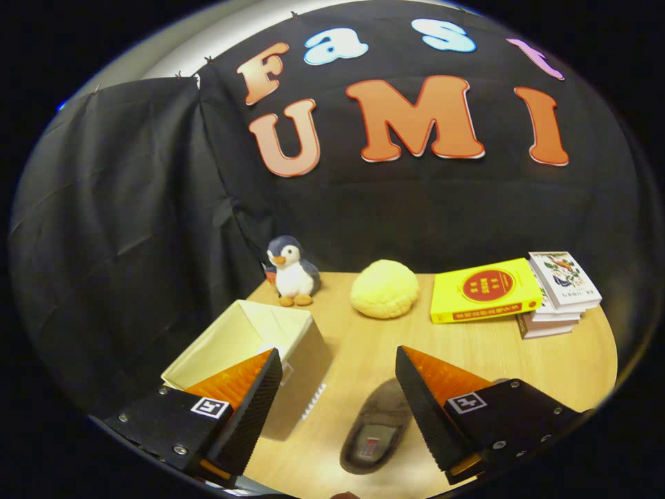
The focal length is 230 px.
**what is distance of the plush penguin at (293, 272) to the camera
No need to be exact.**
Depth: 63 centimetres.

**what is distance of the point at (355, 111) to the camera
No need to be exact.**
Depth: 57 centimetres.

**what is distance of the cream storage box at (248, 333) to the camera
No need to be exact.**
Depth: 45 centimetres.

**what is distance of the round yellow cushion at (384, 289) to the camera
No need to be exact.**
Depth: 49 centimetres.

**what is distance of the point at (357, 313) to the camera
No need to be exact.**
Depth: 56 centimetres.

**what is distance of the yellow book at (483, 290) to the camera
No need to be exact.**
Depth: 44 centimetres.

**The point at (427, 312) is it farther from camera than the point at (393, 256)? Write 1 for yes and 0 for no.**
0

